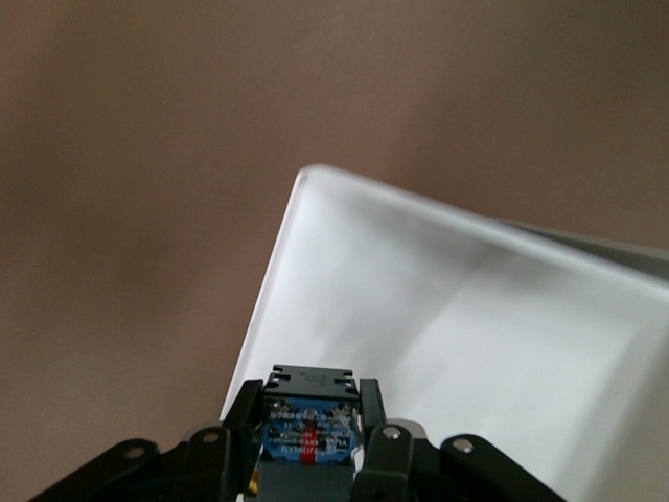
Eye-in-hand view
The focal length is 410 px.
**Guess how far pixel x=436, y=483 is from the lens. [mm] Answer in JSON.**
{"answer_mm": 104}

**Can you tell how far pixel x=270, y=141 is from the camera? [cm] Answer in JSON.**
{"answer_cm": 38.9}

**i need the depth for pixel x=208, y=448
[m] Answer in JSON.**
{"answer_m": 0.110}

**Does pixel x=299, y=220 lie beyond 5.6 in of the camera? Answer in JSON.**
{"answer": true}

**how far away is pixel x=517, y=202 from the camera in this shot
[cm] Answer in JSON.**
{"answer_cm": 41.1}

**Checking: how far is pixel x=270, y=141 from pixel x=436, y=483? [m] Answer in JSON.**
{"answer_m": 0.343}

